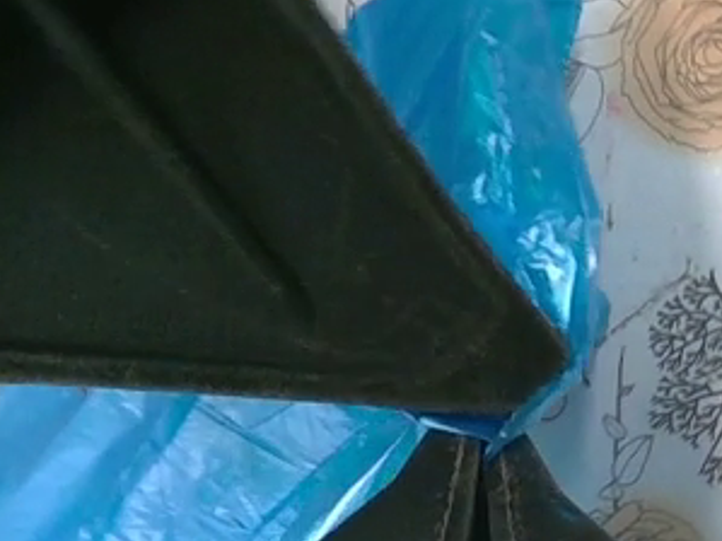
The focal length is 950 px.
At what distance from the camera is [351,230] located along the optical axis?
0.12 meters

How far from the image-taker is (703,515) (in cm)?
17.9

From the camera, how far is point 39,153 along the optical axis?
0.359 ft

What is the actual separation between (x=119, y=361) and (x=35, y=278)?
0.042 ft

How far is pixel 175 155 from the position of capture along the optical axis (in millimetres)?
111

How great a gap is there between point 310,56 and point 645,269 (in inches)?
3.99

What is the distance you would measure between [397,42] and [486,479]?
75 mm

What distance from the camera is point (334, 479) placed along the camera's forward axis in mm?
215

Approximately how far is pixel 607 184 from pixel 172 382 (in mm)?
113

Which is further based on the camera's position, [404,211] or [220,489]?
[220,489]

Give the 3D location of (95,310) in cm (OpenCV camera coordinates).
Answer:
(-2.9, 0.5, 11.1)

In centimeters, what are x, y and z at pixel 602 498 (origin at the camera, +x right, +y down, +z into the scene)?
(5.0, 4.7, 18.9)

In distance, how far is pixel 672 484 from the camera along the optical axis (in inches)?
7.19

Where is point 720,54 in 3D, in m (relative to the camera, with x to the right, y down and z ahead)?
(0.072, -0.044, 0.185)

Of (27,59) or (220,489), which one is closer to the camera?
(27,59)

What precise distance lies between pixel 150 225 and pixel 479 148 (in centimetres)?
5.3

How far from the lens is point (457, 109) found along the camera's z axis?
0.15 metres

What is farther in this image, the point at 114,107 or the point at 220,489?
the point at 220,489

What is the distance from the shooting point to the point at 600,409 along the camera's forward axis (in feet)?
0.63

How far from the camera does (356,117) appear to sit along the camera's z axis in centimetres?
11.7
